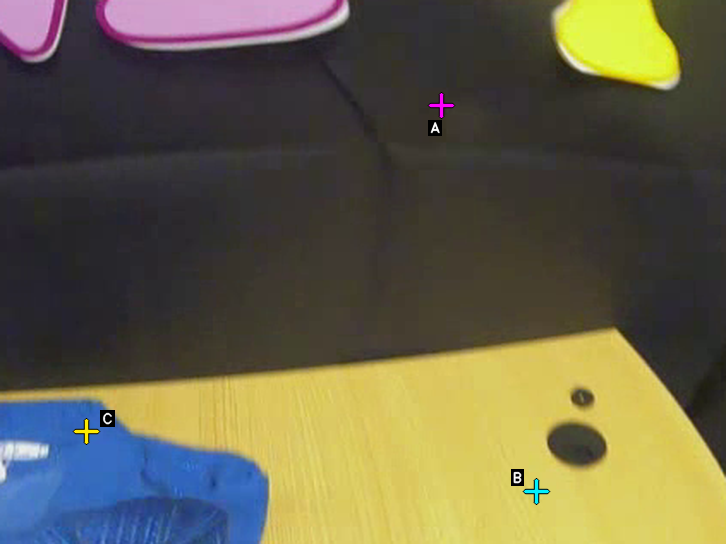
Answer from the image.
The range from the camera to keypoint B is 367 millimeters.
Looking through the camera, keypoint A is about 375 millimeters away.
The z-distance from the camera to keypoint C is 392 millimeters.
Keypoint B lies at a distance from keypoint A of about 305 millimeters.
